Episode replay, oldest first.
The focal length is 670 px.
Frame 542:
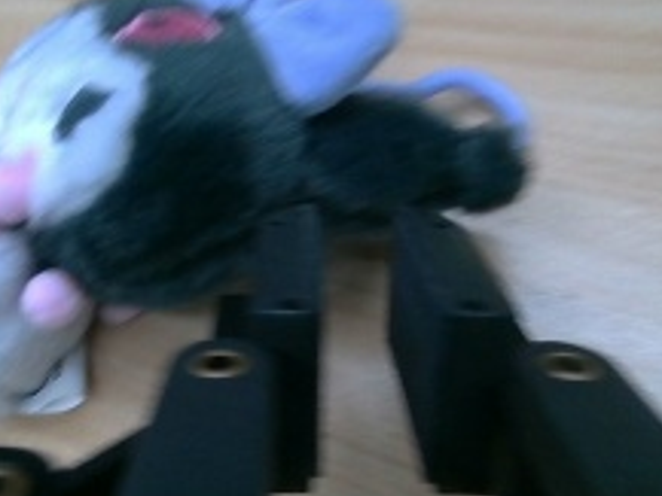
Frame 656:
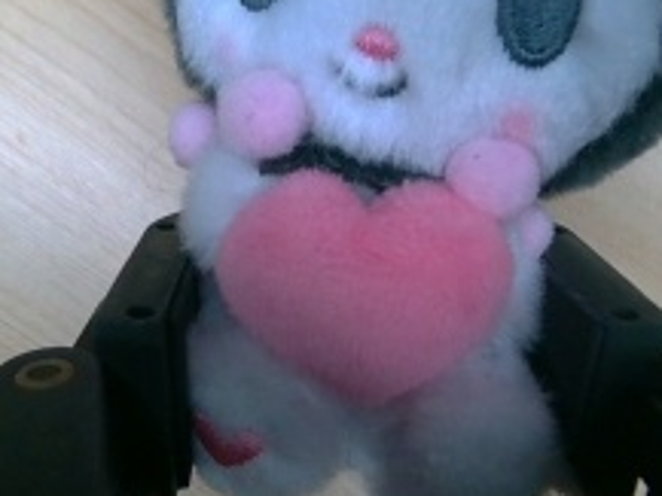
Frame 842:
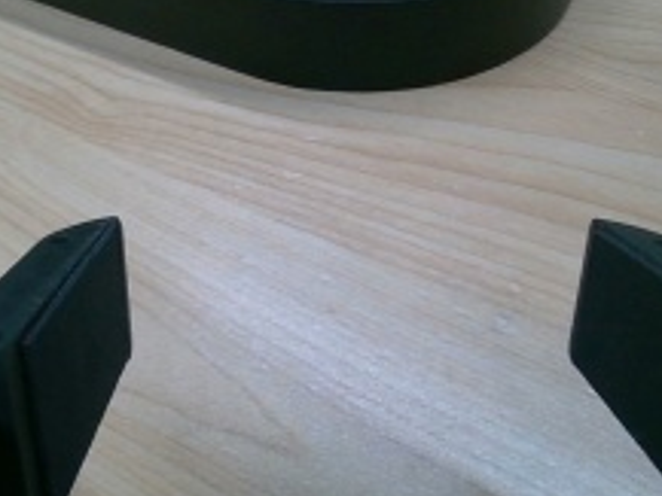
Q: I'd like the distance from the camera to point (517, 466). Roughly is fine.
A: 0.13 m.
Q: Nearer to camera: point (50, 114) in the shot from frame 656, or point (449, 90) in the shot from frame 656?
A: Point (449, 90) in the shot from frame 656.
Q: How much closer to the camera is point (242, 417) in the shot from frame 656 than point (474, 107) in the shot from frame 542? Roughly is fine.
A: 0.08 m.
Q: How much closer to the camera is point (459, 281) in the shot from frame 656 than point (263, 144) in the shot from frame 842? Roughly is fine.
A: 0.12 m.
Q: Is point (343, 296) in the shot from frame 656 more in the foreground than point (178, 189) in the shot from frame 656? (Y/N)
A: Y.
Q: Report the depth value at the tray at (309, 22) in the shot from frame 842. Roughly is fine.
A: 0.18 m.
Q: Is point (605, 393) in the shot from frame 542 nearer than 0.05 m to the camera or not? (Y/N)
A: N.
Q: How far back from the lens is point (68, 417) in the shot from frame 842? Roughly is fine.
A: 0.08 m.
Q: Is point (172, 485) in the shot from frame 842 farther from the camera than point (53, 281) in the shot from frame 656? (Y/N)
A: N.
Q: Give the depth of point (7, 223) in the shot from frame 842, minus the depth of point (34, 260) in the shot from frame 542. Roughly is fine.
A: 0.07 m.
